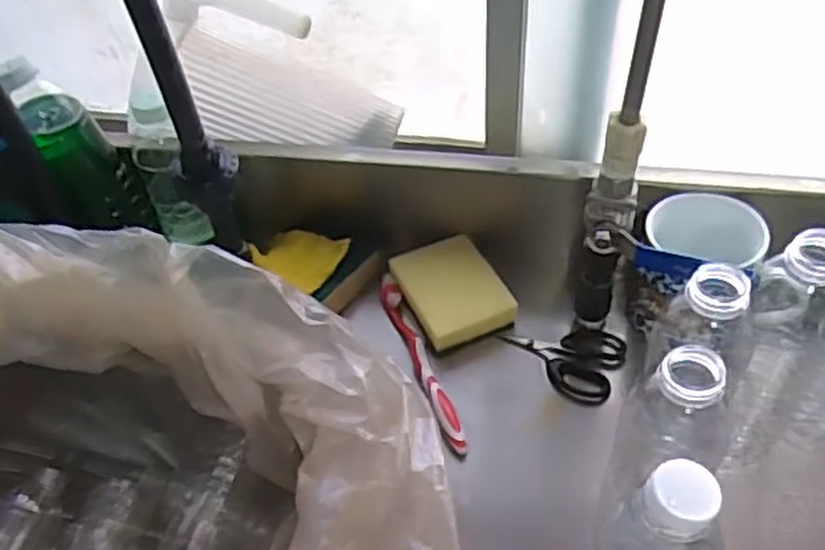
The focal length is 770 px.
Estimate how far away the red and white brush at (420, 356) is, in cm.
64.7
